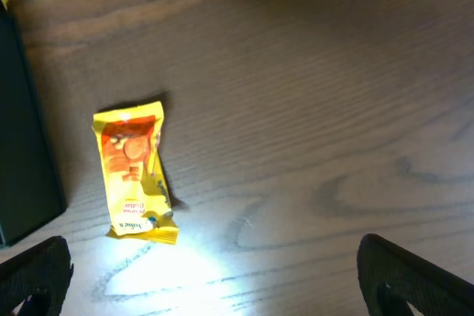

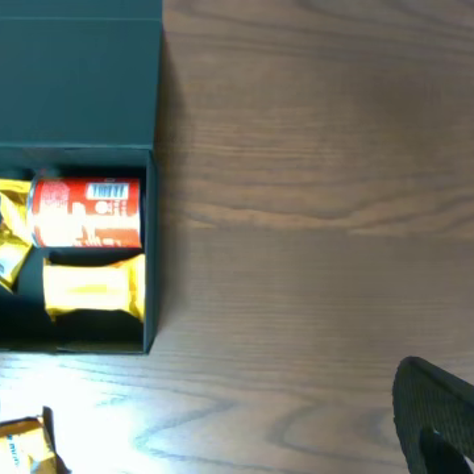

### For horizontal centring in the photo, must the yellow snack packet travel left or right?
right

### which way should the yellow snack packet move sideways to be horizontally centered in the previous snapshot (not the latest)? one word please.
right

